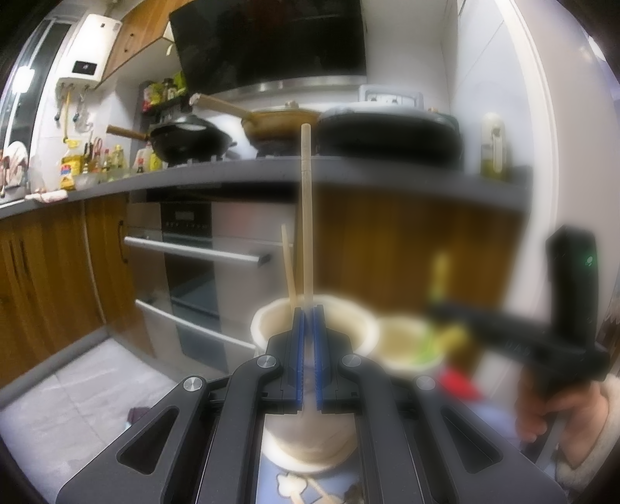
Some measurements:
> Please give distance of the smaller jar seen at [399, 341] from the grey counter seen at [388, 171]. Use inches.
10.3
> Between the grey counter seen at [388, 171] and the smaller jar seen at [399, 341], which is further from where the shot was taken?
grey counter
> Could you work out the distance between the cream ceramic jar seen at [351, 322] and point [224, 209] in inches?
16.0
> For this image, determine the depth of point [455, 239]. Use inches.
14.5
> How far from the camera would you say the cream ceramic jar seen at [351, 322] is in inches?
6.7
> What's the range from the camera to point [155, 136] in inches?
26.3
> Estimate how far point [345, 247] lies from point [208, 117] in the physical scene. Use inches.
43.7
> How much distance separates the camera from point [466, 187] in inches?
12.5
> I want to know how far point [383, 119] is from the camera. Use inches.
12.0
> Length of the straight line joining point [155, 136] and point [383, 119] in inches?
32.0
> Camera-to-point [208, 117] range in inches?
40.4
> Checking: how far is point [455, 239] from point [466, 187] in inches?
3.8
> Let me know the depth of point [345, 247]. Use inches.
17.0
